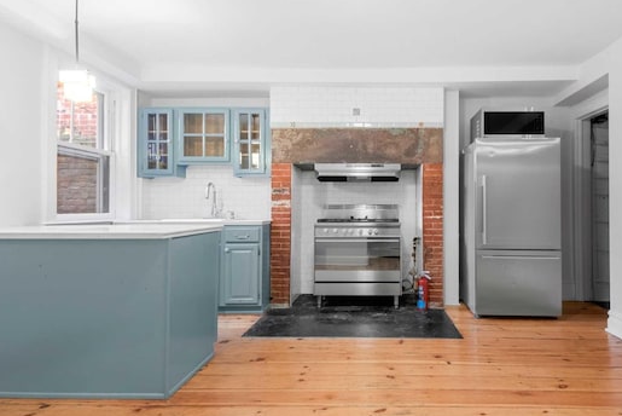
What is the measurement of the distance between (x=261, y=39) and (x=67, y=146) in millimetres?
2153

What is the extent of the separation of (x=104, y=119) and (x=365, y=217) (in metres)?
3.21

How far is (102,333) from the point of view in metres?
2.41

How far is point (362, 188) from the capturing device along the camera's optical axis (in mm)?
4999

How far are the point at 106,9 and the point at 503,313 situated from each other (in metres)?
4.47

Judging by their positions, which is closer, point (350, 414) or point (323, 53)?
point (350, 414)

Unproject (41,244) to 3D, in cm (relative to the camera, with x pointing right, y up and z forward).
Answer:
(-154, -21, 243)

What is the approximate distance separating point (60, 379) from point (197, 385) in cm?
76

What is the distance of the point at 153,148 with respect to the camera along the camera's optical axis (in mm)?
4935

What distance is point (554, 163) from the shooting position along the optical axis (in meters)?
3.87

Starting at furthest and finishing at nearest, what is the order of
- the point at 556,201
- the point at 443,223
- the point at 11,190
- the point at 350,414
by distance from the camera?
the point at 443,223 → the point at 556,201 → the point at 11,190 → the point at 350,414

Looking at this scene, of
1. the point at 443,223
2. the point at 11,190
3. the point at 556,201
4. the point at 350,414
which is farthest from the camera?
the point at 443,223

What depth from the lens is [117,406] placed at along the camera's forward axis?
2.35 m

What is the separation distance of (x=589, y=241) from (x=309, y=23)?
417 centimetres

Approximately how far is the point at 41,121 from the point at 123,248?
1937mm

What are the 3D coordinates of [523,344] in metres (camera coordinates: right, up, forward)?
(1.78, -1.14, 3.25)

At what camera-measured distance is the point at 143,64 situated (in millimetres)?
4553

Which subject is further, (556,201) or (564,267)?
(564,267)

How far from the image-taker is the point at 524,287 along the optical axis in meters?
3.94

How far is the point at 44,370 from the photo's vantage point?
2.44 meters

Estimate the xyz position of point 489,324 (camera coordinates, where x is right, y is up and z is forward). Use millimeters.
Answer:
(1743, -1134, 3804)

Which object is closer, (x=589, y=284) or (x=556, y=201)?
(x=556, y=201)

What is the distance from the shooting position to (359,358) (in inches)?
118
